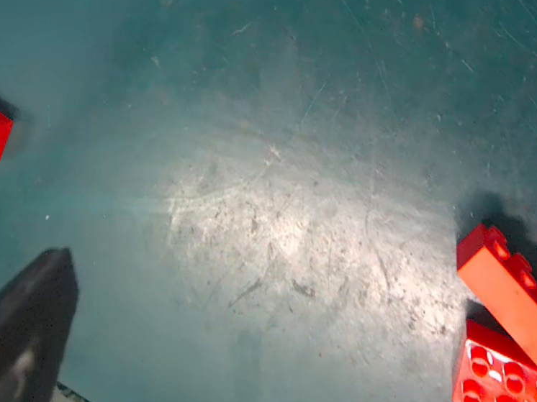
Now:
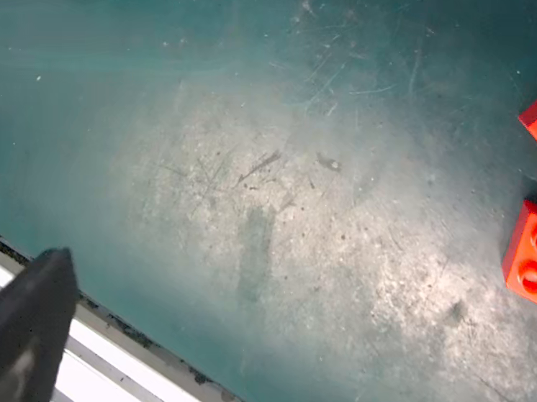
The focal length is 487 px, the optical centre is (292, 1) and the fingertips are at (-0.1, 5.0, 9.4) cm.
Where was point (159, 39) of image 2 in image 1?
[150, 180]
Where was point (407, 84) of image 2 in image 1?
[363, 219]
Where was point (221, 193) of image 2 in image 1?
[214, 317]
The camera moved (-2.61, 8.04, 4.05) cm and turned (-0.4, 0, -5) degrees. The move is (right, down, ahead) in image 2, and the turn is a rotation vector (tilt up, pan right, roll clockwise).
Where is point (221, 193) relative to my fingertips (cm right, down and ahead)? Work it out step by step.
Same point in image 1: (214, 317)
Lens distortion: small, but non-square pixels can throw off triangulation
Depth by eye ≈ 26.4 cm
Right of the camera ≈ -3.9 cm
Down from the camera ≈ 9.7 cm
Offset = (right, down, depth) - fingertips = (-3.9, 9.7, 26.4) - (-0.1, 5.0, 9.4) = (-3.8, 4.7, 17.0) cm
Would the fingertips close on that exact spot? no
